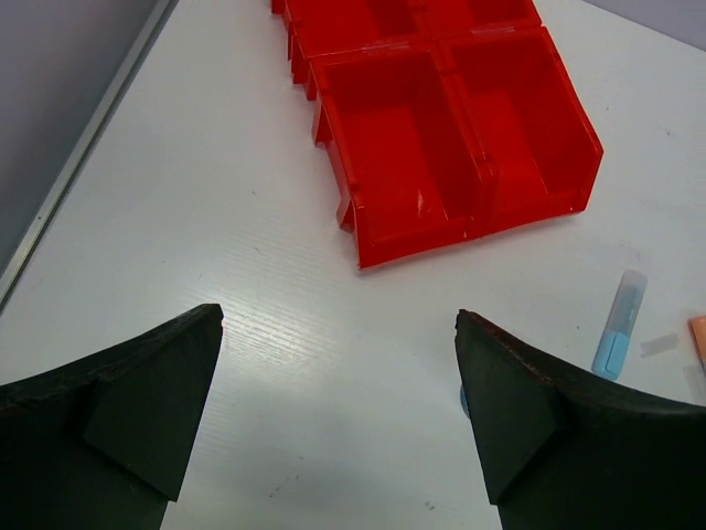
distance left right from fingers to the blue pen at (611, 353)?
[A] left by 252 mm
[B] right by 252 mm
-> [B]
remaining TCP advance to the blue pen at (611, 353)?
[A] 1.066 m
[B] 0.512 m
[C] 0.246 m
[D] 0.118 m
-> [D]
